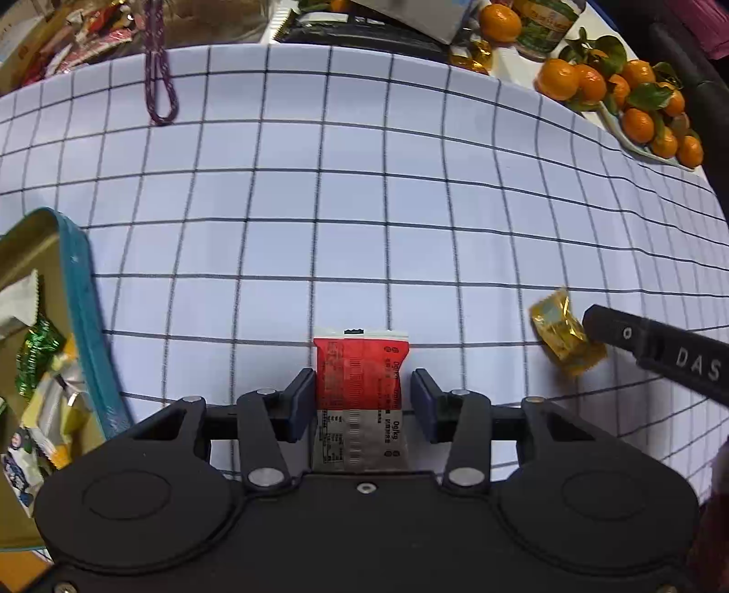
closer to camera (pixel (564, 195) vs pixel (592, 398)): pixel (592, 398)
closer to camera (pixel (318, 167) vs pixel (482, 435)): pixel (482, 435)
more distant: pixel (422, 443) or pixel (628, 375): pixel (628, 375)
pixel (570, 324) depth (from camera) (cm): 17
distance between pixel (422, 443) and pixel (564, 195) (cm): 20
